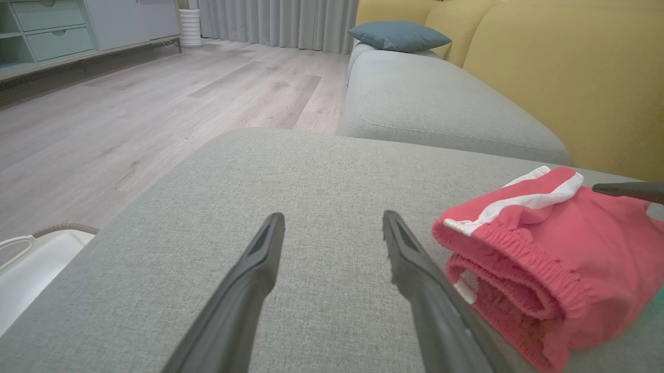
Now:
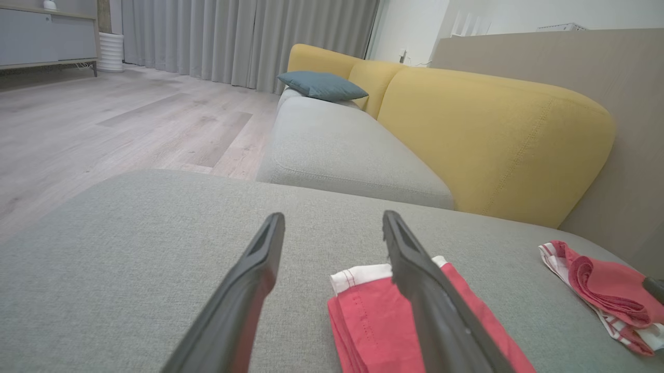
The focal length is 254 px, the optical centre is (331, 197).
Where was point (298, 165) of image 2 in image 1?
[386, 120]
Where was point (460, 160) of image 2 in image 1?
[582, 109]
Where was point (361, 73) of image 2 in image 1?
[441, 16]
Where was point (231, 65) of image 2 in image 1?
[298, 27]
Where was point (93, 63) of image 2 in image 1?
[177, 40]
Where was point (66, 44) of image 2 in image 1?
[154, 24]
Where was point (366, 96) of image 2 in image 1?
[449, 43]
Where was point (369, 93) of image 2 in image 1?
[452, 39]
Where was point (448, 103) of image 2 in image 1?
[565, 38]
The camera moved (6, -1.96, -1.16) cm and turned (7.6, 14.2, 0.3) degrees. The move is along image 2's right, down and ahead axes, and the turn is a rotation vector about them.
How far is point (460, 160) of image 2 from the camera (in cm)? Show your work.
In image 1: (582, 109)
Lens distortion: too large to triangulate
Depth ≈ 79.2 cm
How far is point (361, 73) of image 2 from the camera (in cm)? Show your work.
In image 1: (441, 16)
Lens distortion: small
Without the rotation = (441, 16) rotated by (-7.6, -14.2, -0.3) degrees = (366, 72)
Shift in x = 366 − 361 = 5 px, too small to triangulate
Depth ≈ 216.6 cm
